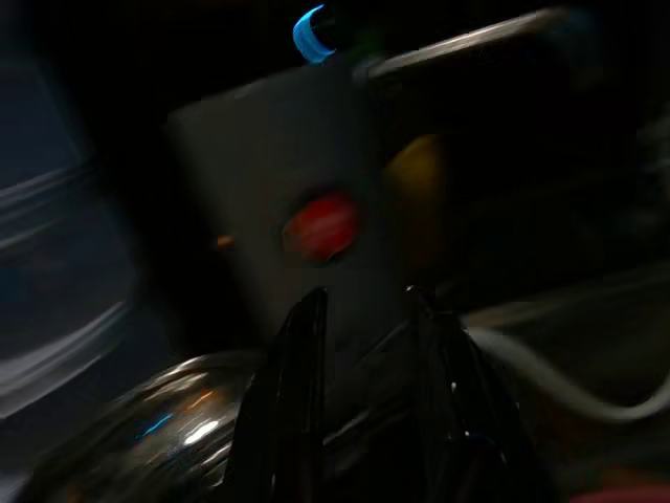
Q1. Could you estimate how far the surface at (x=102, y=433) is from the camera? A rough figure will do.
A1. Looks like 29 cm.

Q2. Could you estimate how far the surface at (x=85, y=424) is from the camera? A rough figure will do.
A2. Looks like 31 cm.

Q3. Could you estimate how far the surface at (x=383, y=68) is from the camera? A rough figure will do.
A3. Looks like 25 cm.

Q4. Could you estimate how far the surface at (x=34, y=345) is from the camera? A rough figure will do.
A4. Looks like 31 cm.

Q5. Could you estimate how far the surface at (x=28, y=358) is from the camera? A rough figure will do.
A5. Looks like 30 cm.

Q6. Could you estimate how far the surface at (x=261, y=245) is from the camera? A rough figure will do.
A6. Looks like 27 cm.

